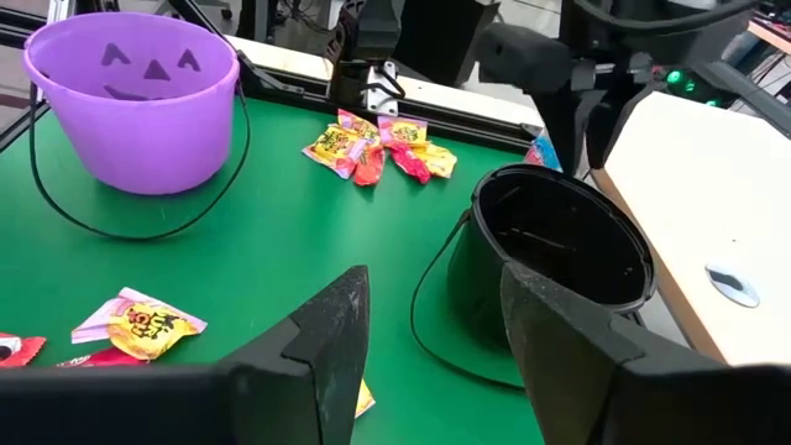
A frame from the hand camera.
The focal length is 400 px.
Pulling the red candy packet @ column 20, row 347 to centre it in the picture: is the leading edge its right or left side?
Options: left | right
right
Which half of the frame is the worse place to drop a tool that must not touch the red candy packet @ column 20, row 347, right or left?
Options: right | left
left
